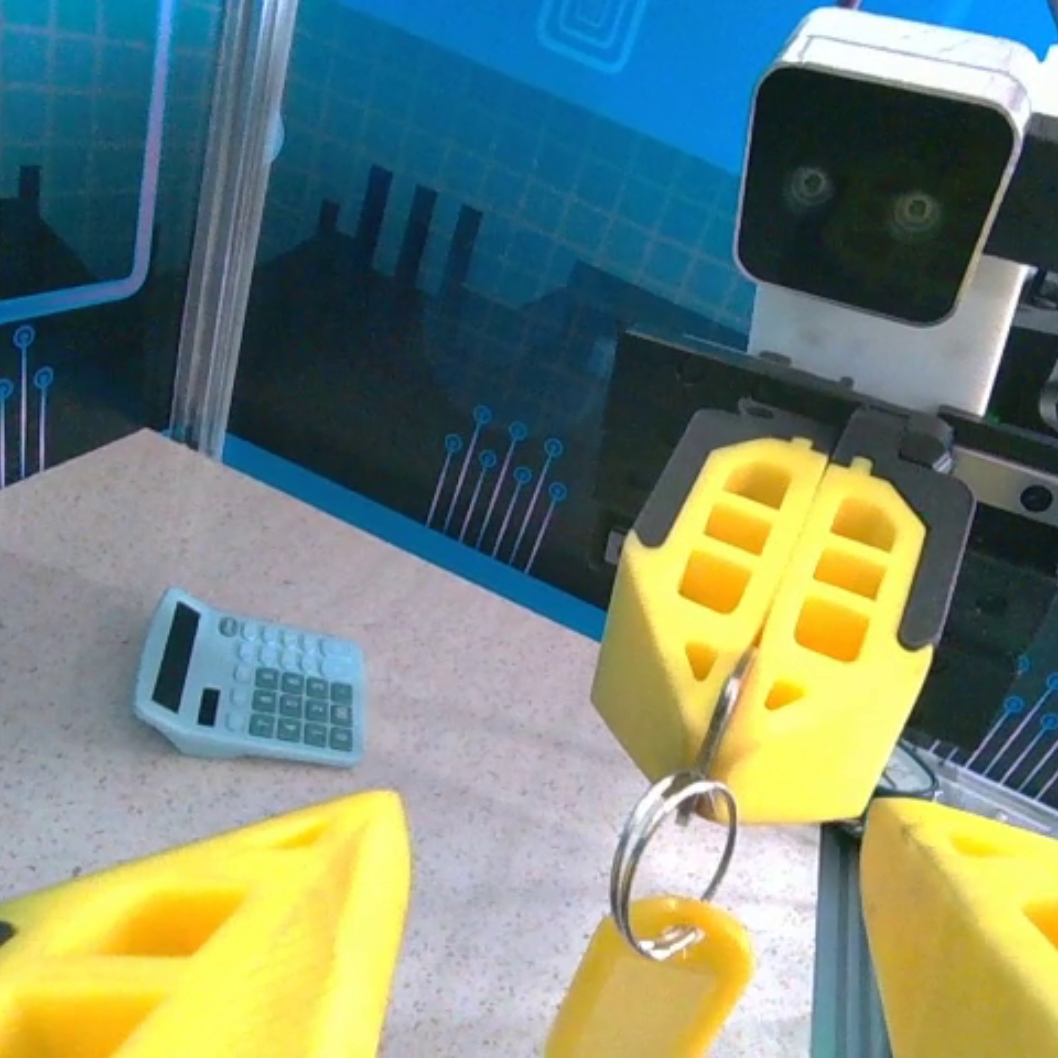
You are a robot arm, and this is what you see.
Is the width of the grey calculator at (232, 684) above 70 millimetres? Yes.
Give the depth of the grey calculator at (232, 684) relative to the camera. Roughly 56.1 centimetres.
